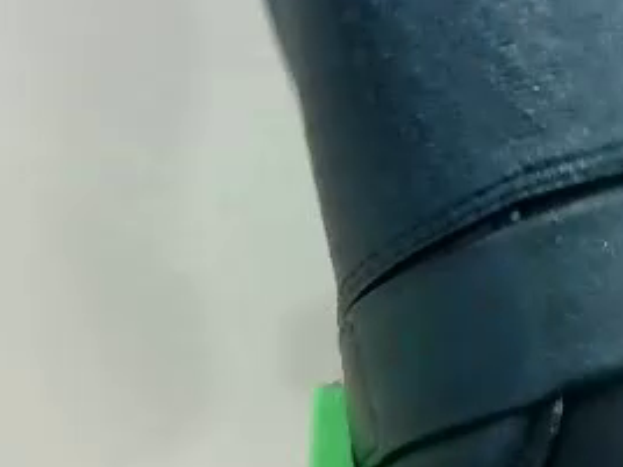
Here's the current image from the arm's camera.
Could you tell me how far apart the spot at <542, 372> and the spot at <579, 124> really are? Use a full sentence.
The spot at <542, 372> and the spot at <579, 124> are 1 inch apart.

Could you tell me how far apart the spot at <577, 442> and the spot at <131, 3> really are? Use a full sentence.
The spot at <577, 442> and the spot at <131, 3> are 10 inches apart.

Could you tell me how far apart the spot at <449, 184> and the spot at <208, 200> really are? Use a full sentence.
The spot at <449, 184> and the spot at <208, 200> are 8 inches apart.

